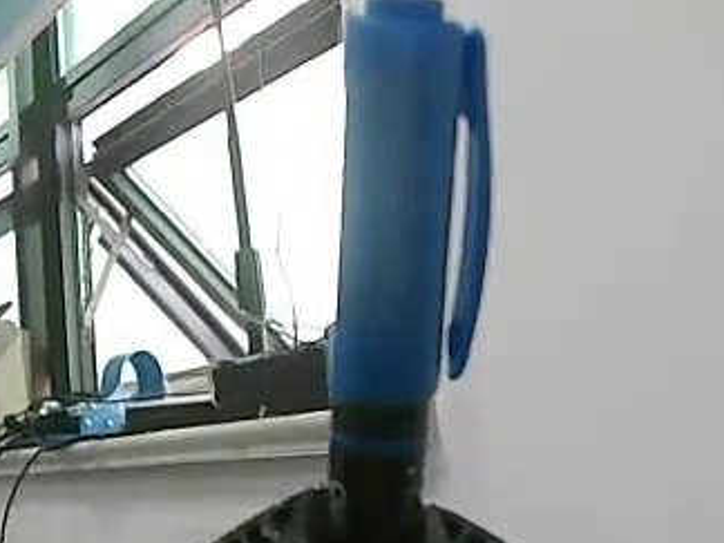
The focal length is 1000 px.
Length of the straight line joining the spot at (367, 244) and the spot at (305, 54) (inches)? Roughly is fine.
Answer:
39 inches
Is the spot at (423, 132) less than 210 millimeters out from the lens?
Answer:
yes
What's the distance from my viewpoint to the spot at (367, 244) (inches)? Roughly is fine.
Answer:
5 inches
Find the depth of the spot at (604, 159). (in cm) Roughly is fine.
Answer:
59 centimeters
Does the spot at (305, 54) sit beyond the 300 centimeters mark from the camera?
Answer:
no
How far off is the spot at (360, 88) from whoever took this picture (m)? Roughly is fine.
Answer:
0.11 meters
